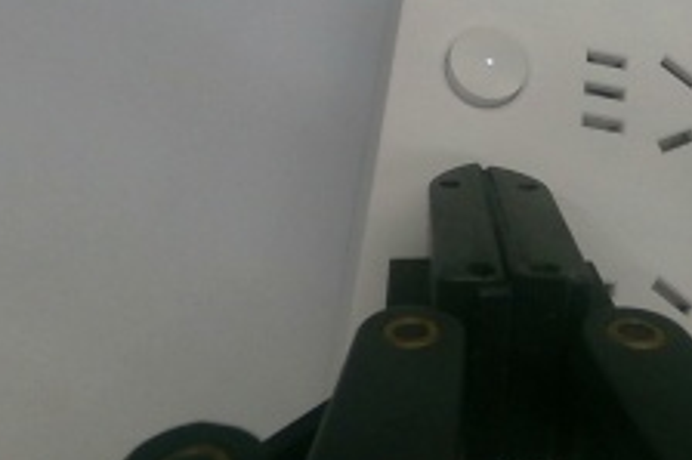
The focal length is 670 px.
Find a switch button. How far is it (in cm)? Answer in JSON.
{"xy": [486, 66], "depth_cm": 12.5}
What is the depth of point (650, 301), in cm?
11.7
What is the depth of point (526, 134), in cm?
12.4
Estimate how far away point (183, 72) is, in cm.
14.4
